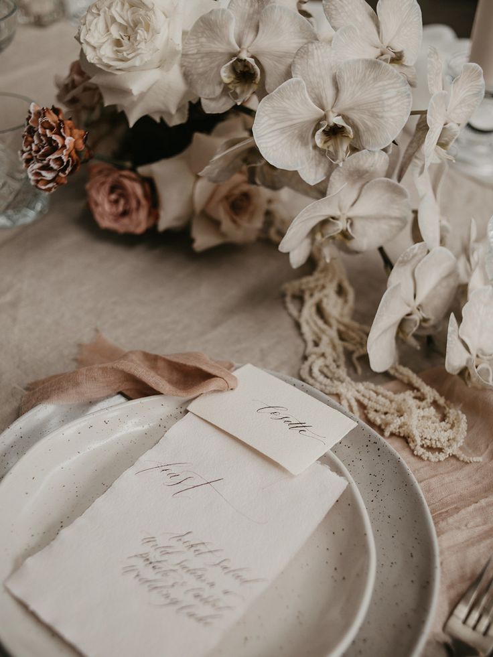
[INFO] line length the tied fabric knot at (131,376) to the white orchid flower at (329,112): 206 millimetres
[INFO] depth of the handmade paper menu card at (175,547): 490 millimetres
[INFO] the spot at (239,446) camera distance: 539 millimetres
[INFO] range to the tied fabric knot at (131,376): 574 millimetres
